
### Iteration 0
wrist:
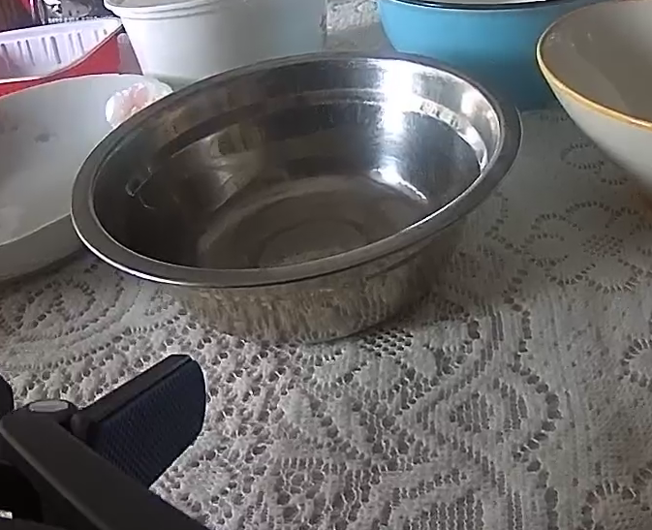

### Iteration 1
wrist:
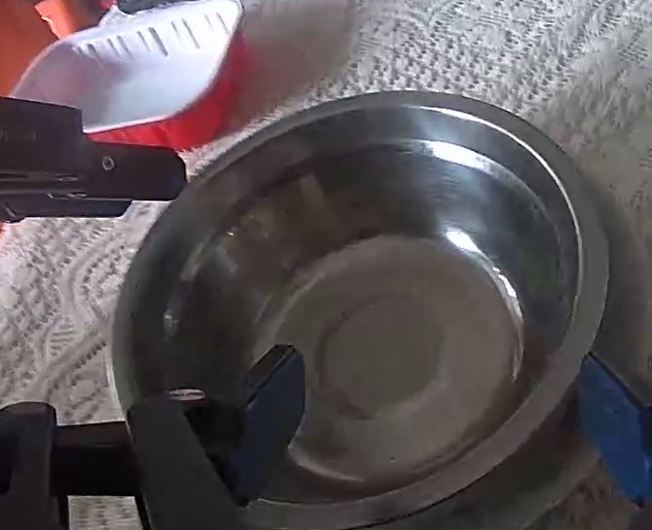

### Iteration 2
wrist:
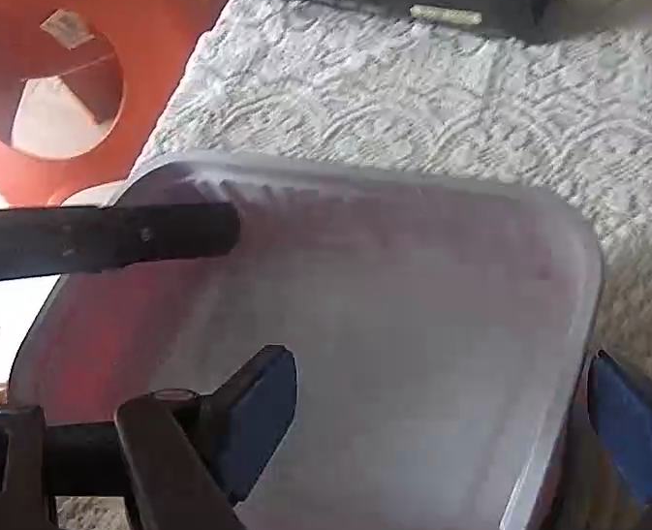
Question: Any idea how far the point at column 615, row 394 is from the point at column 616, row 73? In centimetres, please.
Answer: 36.2 centimetres.

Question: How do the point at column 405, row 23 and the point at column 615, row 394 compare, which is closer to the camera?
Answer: The point at column 615, row 394.

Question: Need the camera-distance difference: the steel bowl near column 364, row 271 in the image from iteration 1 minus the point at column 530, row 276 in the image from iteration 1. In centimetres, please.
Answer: 4.2 centimetres.

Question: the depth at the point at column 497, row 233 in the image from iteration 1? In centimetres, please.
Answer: 27.0 centimetres.

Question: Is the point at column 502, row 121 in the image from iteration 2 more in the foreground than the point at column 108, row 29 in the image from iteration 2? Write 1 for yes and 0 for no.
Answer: 1

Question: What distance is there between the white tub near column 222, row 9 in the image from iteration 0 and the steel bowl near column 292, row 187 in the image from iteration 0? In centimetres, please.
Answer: 10.9 centimetres.

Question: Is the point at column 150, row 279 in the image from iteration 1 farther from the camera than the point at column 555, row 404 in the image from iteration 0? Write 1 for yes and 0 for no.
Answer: 1

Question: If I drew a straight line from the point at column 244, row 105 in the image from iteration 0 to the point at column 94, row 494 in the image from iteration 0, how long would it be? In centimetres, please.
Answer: 27.7 centimetres.

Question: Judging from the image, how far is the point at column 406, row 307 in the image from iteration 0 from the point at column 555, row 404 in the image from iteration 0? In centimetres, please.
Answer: 6.9 centimetres.

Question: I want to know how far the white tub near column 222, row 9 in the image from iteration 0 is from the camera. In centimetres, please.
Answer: 36.4 centimetres.

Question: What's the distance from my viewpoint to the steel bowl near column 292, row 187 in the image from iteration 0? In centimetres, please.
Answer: 33.9 centimetres.

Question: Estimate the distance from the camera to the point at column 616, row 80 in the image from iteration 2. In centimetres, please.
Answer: 40.9 centimetres.

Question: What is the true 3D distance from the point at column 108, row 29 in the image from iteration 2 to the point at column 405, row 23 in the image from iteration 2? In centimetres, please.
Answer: 30.0 centimetres.

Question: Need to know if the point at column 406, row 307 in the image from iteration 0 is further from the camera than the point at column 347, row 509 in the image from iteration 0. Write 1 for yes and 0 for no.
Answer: 1

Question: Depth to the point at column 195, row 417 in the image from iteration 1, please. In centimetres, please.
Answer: 10.1 centimetres.

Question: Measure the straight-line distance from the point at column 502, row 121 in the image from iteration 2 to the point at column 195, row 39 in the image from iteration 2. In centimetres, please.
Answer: 37.8 centimetres.

